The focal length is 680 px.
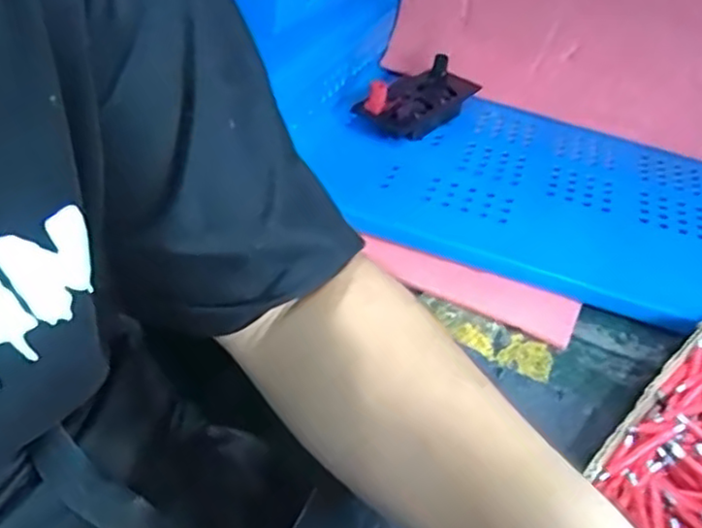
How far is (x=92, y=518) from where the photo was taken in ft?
1.149

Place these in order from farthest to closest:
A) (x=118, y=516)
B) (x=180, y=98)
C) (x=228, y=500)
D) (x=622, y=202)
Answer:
(x=622, y=202), (x=228, y=500), (x=118, y=516), (x=180, y=98)

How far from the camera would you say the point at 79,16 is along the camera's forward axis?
0.209 meters

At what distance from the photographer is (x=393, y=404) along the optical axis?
26.6cm

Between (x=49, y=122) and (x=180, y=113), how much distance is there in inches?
1.81

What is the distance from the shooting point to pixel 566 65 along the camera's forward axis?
26.64 inches

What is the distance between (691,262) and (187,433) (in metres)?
0.376

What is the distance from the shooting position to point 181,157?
0.257m

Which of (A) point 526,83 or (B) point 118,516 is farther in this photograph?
(A) point 526,83

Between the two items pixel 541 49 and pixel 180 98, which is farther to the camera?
pixel 541 49

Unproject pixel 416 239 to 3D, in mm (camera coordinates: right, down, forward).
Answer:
(48, -18, 500)

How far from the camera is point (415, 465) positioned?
252 millimetres

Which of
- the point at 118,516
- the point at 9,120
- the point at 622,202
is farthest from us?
the point at 622,202

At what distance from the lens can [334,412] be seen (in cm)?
28.9

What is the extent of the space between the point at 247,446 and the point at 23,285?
253mm

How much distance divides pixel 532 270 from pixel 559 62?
0.992 ft

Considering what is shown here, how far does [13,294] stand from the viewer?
0.814ft

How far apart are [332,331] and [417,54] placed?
47.4 centimetres

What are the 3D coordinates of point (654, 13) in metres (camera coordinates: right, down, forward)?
(0.282, -0.233, 0.629)

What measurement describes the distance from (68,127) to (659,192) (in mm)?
502

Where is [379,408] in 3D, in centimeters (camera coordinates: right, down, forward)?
(1.1, 5.7, 27.0)

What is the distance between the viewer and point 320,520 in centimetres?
34.5

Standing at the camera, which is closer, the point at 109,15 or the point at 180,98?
the point at 109,15
